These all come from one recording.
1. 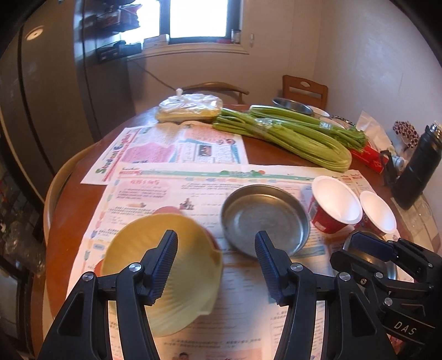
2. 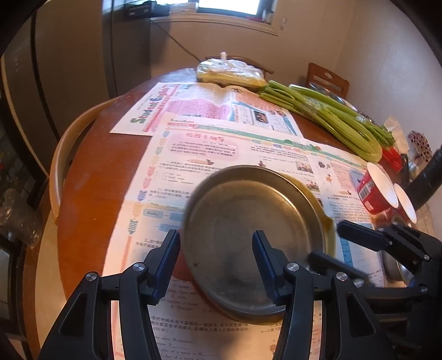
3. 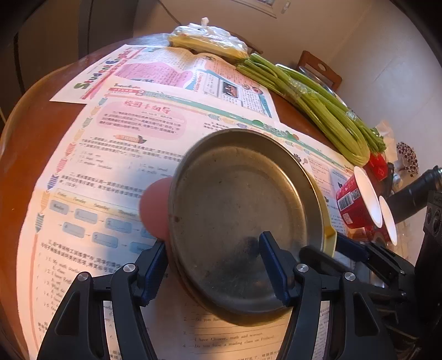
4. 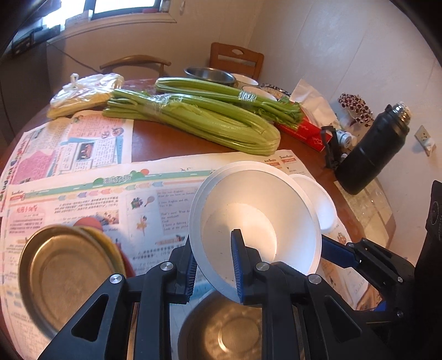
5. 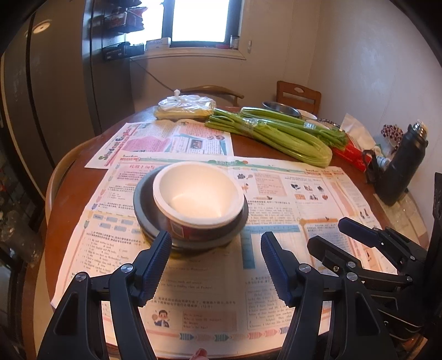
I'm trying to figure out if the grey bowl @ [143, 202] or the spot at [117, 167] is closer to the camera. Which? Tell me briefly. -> Closer: the grey bowl @ [143, 202]
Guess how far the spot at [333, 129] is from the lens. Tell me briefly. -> It's roughly 43 cm from the lens.
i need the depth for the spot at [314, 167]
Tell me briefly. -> Close to 43 cm.
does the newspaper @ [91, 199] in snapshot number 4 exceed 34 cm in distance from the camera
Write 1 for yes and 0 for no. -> 0
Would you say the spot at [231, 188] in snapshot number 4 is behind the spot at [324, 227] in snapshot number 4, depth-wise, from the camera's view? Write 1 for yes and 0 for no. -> 0
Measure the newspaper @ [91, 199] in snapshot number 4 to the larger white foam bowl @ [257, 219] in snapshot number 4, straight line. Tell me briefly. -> Looks like 22 cm.
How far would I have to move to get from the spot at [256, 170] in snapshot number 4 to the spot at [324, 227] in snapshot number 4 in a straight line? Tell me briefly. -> I get 18 cm.
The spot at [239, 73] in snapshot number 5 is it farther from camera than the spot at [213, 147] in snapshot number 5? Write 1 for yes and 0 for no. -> 1
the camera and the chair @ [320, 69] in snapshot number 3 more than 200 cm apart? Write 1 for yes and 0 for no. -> 0
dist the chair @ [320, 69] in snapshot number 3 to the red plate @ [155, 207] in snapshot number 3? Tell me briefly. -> About 139 cm.
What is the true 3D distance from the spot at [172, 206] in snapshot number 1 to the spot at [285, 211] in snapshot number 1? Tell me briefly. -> It comes to 19 cm.
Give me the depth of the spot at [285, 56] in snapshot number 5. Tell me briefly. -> Around 104 cm.
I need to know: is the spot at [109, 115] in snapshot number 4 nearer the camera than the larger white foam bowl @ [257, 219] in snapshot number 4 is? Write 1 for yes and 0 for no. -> 0
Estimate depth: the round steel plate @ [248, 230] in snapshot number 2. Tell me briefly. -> I'd estimate 14 cm.
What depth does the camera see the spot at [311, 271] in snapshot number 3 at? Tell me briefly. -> Approximately 7 cm.
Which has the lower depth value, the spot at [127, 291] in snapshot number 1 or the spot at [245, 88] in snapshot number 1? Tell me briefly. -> The closer one is the spot at [127, 291] in snapshot number 1.
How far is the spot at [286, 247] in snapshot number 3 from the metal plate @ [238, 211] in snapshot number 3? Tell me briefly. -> About 6 cm.
